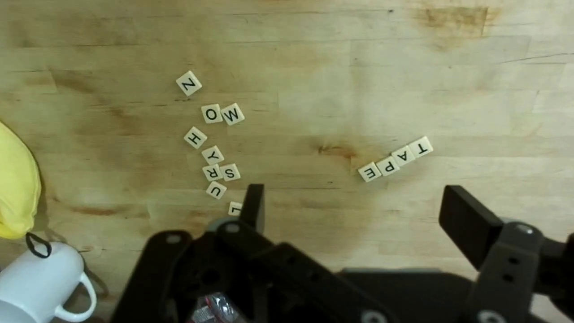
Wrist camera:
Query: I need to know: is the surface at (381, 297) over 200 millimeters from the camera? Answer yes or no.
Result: No.
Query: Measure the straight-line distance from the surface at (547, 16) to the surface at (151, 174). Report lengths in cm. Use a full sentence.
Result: A string stretched from the surface at (547, 16) to the surface at (151, 174) would measure 41.1 centimeters.
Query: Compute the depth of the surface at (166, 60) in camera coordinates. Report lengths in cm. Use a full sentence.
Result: Relative to the camera, the surface at (166, 60) sits at a depth of 31.6 centimeters.
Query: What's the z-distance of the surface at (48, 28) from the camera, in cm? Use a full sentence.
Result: The surface at (48, 28) is at a depth of 31.1 centimeters.
